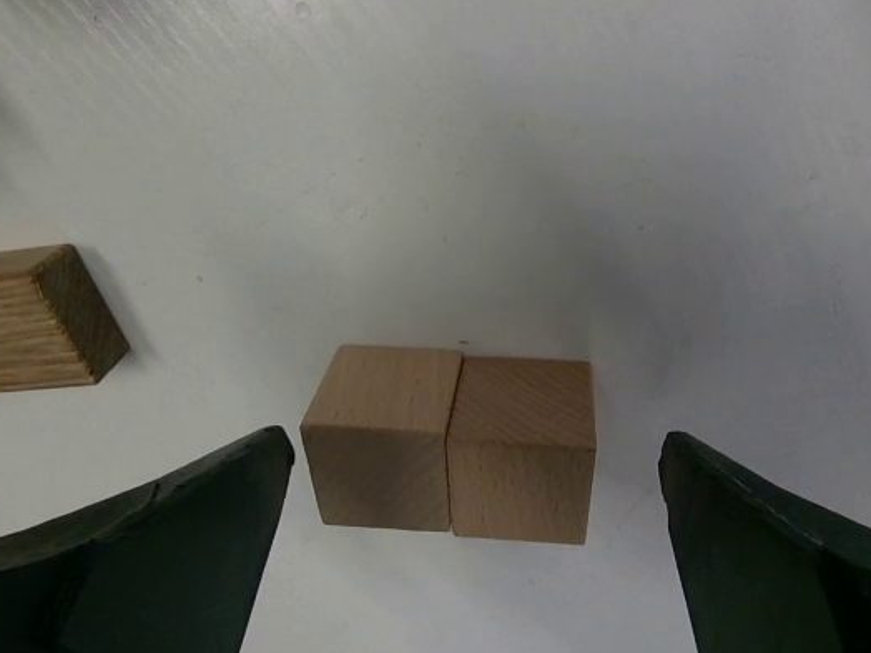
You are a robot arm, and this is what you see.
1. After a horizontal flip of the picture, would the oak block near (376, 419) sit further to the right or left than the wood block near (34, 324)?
left
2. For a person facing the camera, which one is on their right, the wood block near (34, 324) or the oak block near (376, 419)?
the wood block
